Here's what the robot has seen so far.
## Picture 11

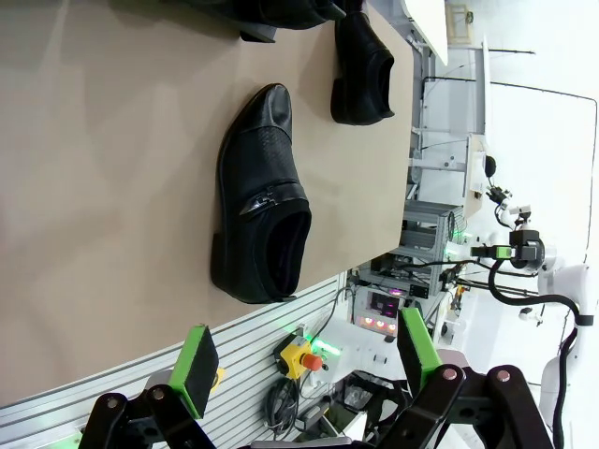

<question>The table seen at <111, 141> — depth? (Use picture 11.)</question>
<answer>274 mm</answer>
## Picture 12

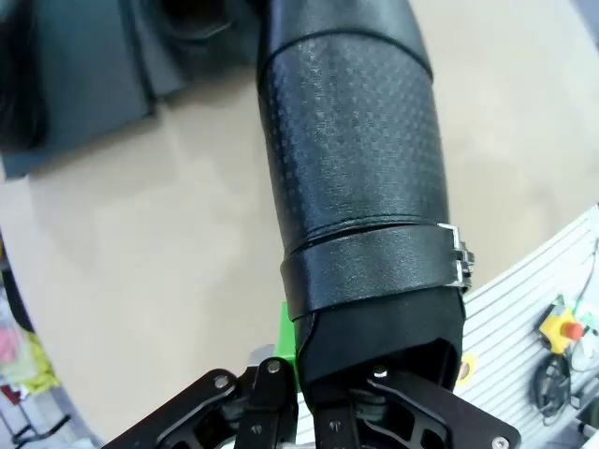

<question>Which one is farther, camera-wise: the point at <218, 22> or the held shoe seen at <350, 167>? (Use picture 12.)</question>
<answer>The point at <218, 22></answer>
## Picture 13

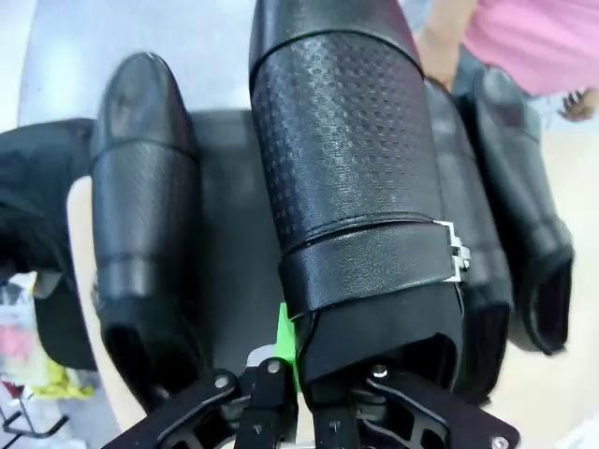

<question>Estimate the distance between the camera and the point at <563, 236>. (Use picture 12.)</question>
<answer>611 mm</answer>
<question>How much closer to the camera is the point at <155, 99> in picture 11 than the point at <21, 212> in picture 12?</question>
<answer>49 mm</answer>
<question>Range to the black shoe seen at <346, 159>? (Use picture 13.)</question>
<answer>103 mm</answer>
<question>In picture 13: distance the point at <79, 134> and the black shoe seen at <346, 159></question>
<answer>572 mm</answer>
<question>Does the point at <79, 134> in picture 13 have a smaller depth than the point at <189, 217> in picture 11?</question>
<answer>No</answer>
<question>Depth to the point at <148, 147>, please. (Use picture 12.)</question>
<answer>379 mm</answer>
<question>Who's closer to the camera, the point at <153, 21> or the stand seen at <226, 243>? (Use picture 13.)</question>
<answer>The stand seen at <226, 243></answer>
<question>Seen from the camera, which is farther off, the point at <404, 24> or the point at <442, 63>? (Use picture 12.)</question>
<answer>The point at <442, 63></answer>
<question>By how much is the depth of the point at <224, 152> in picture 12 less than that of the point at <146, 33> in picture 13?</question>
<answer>761 mm</answer>
